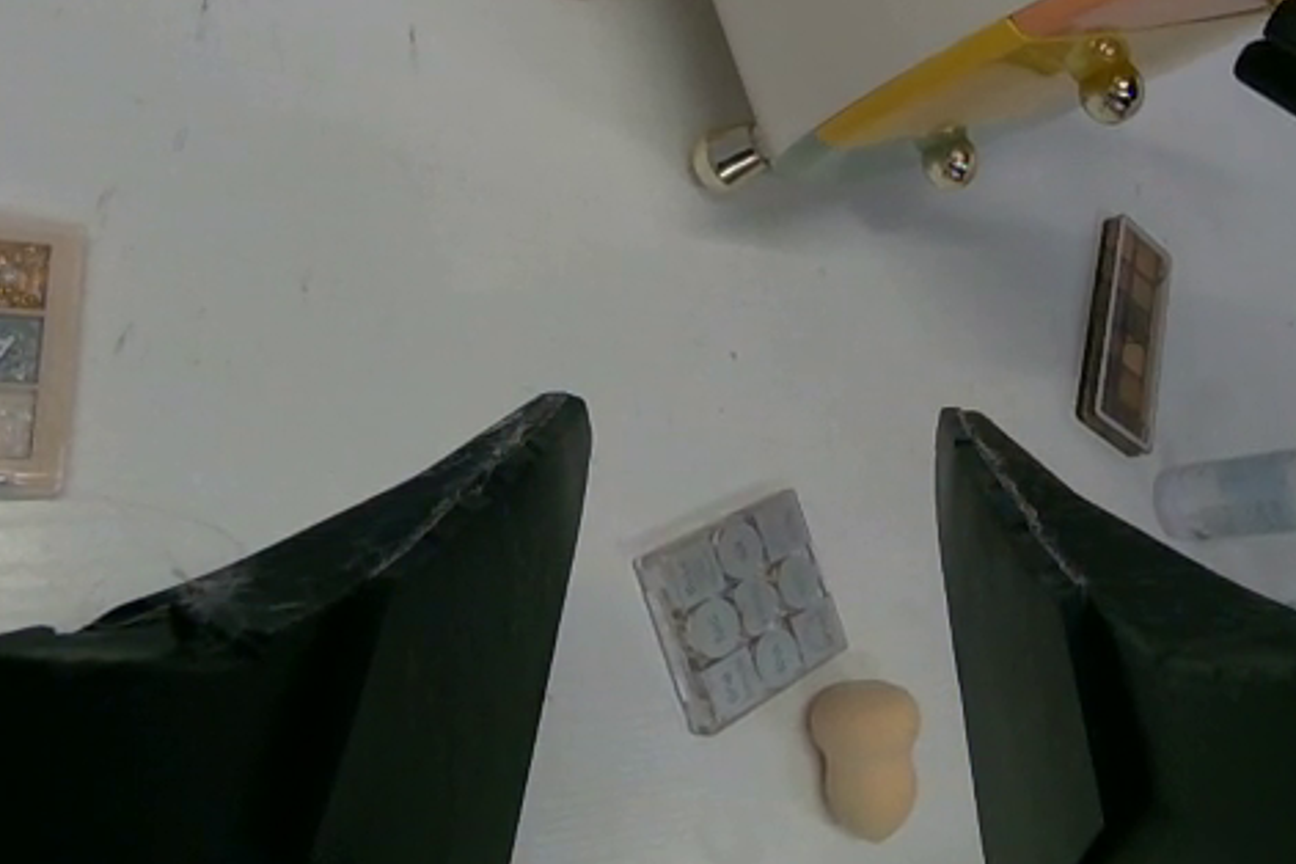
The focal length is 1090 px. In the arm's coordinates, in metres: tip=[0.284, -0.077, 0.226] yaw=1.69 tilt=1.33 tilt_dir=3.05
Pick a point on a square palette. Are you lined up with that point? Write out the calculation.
Square palette: at (1, 279)
Where the gripper would land if it went straight down: (294, 574)
Error right in the picture ≈ -0.084 m
Error up in the picture ≈ 0.065 m
Picture right, in the arm's axes = (cos(yaw), sin(yaw)) = (cos(1.69), sin(1.69)) = (-0.119, 0.993)
Picture up, in the arm's axes = (-sin(yaw), cos(yaw)) = (-0.993, -0.119)
Move = error right × picture right + error up × picture up = -0.084 × (-0.119, 0.993) + 0.065 × (-0.993, -0.119) = (-0.055, -0.091) m
New position = tip + move = (0.284, -0.077) + (-0.055, -0.091) = (0.229, -0.168) m
Length of the move = √((-0.055)² + (-0.091)²) = 0.106 m
Lined up (within 0.02 m)? 0.106 ≥ 0.02, so no
